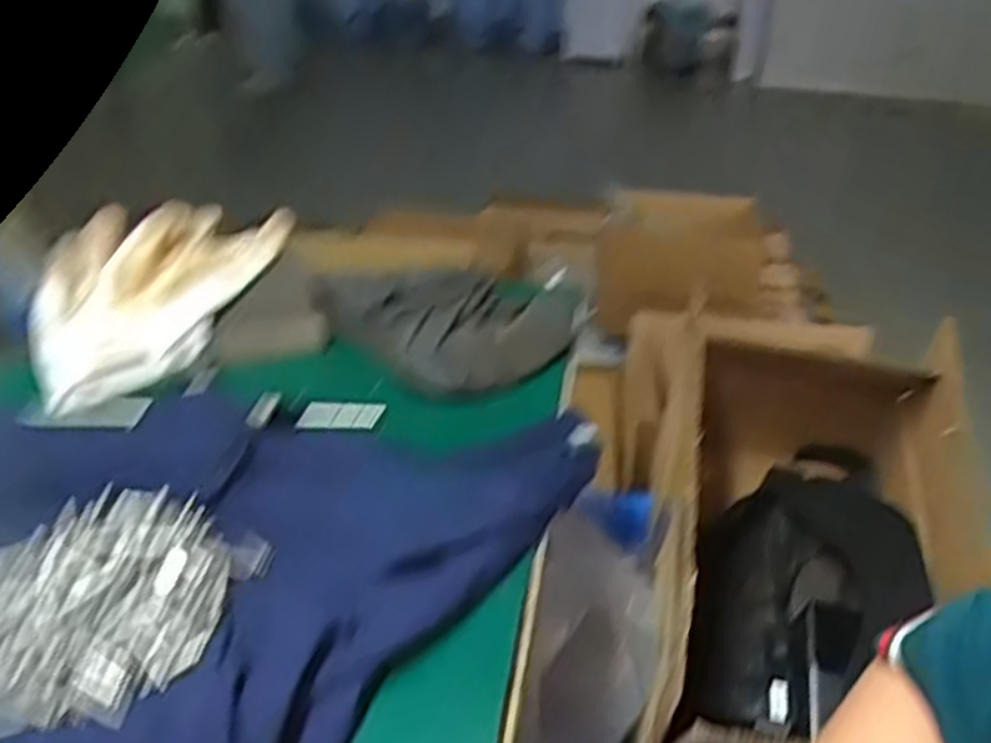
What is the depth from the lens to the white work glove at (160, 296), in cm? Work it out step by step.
Edges: (28, 321), (294, 225)
Actual size parallel to the image plane: about 17.8 cm
Size in the image = sqrt((294 - 28)^2 + (321 - 225)^2) = 283 px
Focal length: about 890 px
Depth = focal length * actual size / size in the image = 890 * 17.8 / 283 = 56.0 cm
